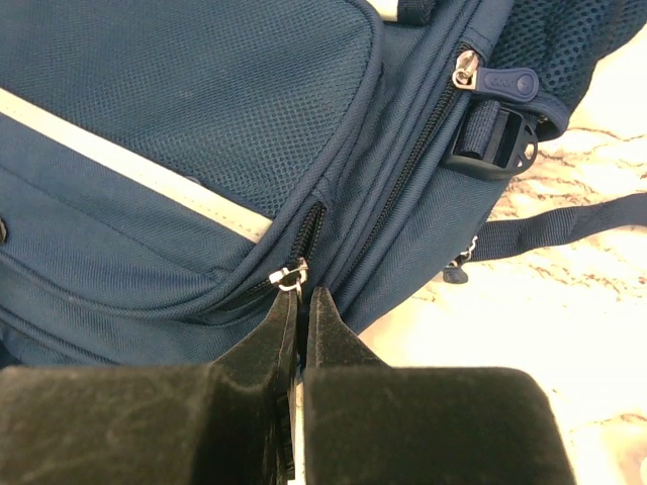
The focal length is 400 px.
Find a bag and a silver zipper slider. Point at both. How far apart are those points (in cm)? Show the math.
Bag: at (198, 149), depth ≈ 14.5 cm
Silver zipper slider: at (288, 280), depth ≈ 13.4 cm
Difference in the image plane ≈ 5.8 cm
Depth difference = 14.5 - 13.4 = 1.1 cm
Distance = sqrt(difference in the image plane^2 + depth difference^2) = sqrt(5.8^2 + 1.1^2) = 5.9 cm
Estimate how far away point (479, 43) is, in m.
0.153
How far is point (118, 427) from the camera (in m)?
0.030
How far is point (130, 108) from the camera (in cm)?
15.5
